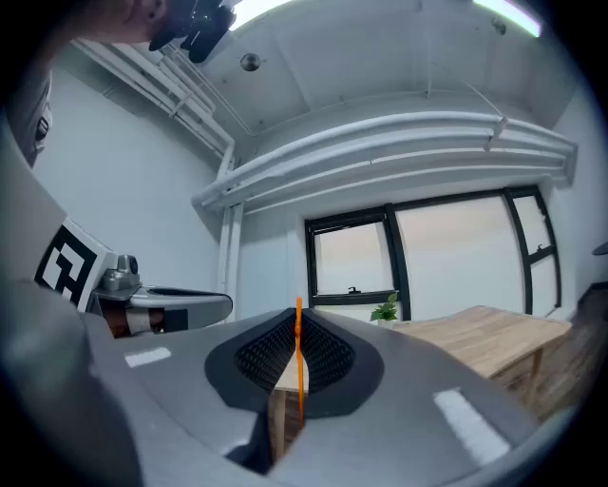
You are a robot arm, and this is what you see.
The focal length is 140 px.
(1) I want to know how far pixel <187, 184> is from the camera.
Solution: 51.8 in
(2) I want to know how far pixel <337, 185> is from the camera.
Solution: 50.8 in
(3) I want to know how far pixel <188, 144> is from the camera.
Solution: 50.5 in
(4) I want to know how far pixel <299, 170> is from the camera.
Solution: 43.4 in
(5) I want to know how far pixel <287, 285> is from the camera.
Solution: 49.5 in
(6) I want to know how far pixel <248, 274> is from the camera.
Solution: 57.3 in
